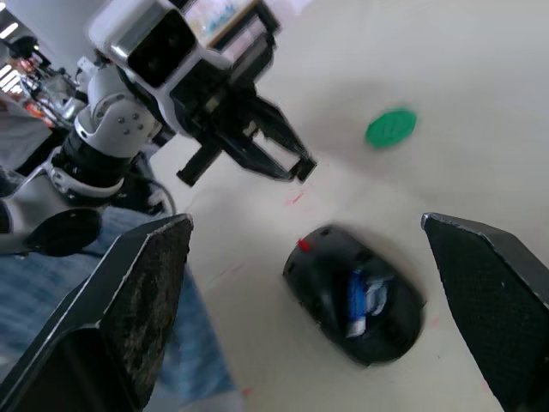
Say whether the point at 251,280 is located less than 0.46 metres from the camera that shot this. -> Yep
Say whether the point at 255,161 is located less than 0.12 metres from the camera that shot this. -> Nope
Say whether the point at 418,310 is located less than 0.5 metres from the camera that shot this. -> Yep
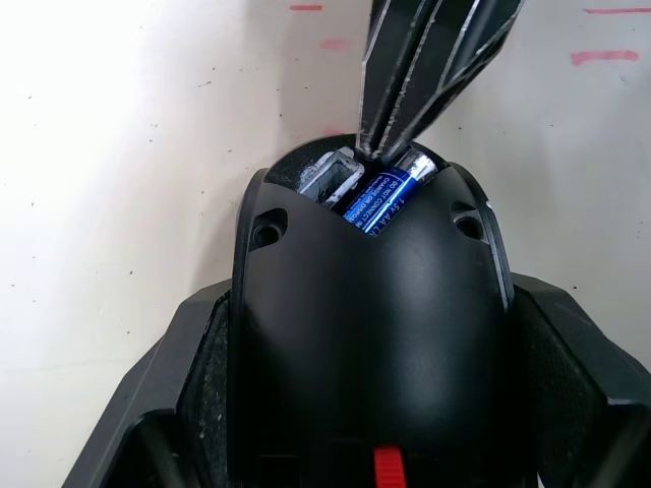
Say whether the point at 238,133 is located less than 0.075 metres from the camera that shot this. -> Nope
Say whether the point at 256,204 is located less than 0.04 metres from the camera that shot this. -> Nope
Say whether the point at 236,87 is located less than 0.2 metres from the camera that shot this. -> Yep
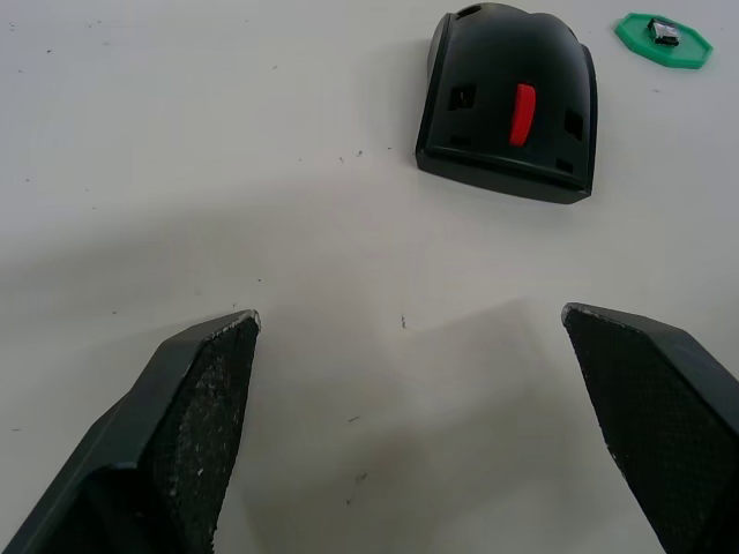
Say whether the point at 424,289 is located less than 0.06 metres from the camera that shot this. -> Nope
Say whether the point at 333,156 is located less than 0.3 metres from the camera that shot this. -> Yep
Say whether the point at 380,109 is located less than 0.1 metres from the camera that shot this. -> Nope
